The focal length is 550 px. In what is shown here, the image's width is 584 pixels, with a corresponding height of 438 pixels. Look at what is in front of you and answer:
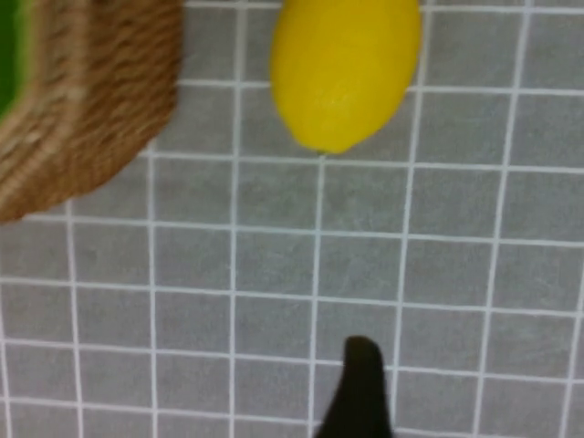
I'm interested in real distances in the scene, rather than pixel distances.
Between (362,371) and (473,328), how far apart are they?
0.23m

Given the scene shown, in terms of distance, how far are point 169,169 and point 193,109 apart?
1.38 inches

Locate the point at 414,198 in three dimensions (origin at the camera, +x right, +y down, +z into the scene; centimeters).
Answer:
(6.6, -1.7, 29.4)

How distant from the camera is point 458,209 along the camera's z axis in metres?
0.29

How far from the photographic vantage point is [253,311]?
31.6 centimetres

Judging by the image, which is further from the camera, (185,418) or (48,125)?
(185,418)

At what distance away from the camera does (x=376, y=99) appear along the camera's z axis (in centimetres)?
24.8

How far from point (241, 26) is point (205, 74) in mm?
30

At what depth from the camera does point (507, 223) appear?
0.959 feet

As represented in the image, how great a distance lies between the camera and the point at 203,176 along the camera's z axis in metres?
0.30

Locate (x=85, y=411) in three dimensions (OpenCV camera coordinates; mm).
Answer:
(-125, 110, 341)

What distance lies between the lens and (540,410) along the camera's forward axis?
12.33 inches

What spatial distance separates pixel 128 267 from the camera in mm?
317

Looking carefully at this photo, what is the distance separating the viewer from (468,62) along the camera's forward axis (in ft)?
0.91

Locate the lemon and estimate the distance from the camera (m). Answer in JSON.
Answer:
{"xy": [346, 68], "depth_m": 0.242}

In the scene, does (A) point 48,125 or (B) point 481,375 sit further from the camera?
(B) point 481,375

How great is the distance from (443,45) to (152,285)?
0.20 m
